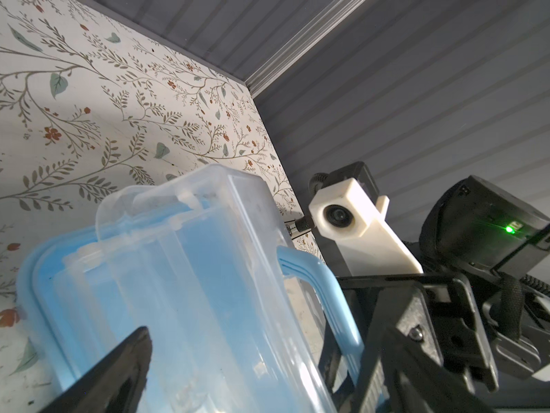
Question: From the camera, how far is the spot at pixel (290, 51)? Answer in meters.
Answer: About 0.654 m.

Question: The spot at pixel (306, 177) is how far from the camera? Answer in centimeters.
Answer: It's about 70.8 cm away.

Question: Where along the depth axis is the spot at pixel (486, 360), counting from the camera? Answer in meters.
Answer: 0.140 m, roughly.

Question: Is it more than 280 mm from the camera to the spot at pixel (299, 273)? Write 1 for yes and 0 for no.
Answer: 0

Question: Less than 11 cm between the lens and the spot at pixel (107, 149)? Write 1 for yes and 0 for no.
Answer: 0

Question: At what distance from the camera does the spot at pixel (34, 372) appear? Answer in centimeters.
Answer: About 15.0 cm from the camera.

